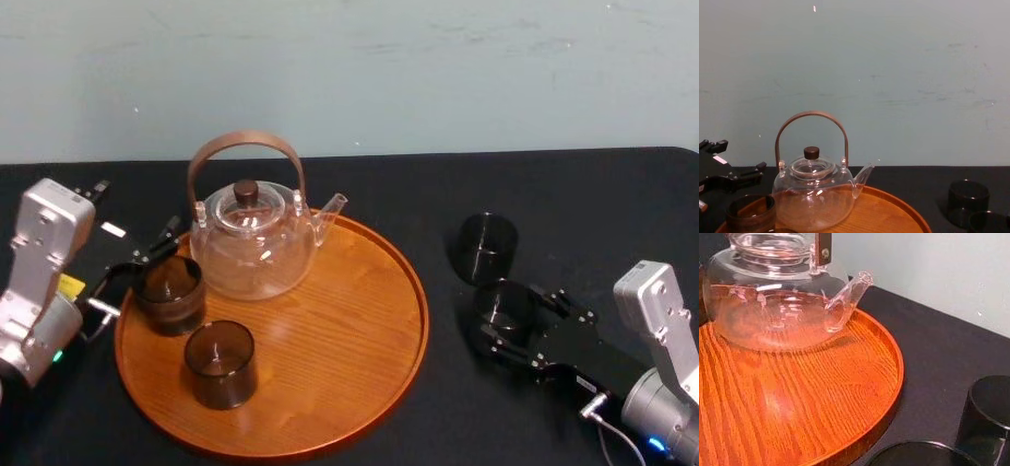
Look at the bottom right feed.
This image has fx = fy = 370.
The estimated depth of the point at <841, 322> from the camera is 36.9 cm.
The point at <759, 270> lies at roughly 35.8 cm from the camera.
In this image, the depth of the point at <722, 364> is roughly 36.0 cm.
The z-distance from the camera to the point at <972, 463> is 17.6 cm.
